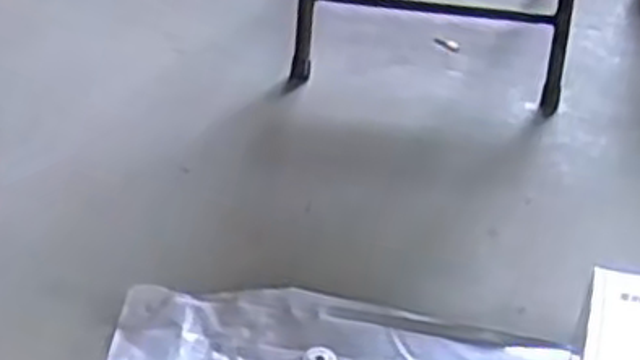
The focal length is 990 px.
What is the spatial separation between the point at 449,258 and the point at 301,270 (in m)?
0.15

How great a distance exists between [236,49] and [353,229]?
0.36m

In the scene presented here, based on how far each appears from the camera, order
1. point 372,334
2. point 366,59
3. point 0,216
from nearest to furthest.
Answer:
point 372,334 → point 0,216 → point 366,59

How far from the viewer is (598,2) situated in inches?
53.76

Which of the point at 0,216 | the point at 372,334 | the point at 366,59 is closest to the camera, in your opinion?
the point at 372,334

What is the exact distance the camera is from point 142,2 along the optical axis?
1347 millimetres

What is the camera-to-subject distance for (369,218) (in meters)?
1.03

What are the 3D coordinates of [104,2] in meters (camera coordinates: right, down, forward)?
(-0.276, -0.229, 1.343)

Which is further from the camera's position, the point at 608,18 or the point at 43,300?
the point at 608,18

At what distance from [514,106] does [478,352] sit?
39.0 cm

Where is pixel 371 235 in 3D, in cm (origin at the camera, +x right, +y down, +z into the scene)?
(5.3, 5.7, 101.5)

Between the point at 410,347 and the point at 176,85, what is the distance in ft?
1.57

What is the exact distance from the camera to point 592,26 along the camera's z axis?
1313 millimetres

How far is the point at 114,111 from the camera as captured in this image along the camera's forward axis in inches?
46.10

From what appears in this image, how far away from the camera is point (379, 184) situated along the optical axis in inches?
42.08

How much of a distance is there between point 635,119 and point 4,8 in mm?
803

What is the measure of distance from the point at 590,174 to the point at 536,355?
286 mm

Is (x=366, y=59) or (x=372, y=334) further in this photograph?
(x=366, y=59)

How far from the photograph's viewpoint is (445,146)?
112.5cm

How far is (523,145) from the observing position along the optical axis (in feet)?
3.73

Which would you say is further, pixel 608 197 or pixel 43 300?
pixel 608 197

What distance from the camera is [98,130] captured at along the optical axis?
3.760 ft

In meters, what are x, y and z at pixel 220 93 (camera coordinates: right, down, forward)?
(-0.116, -0.102, 1.204)
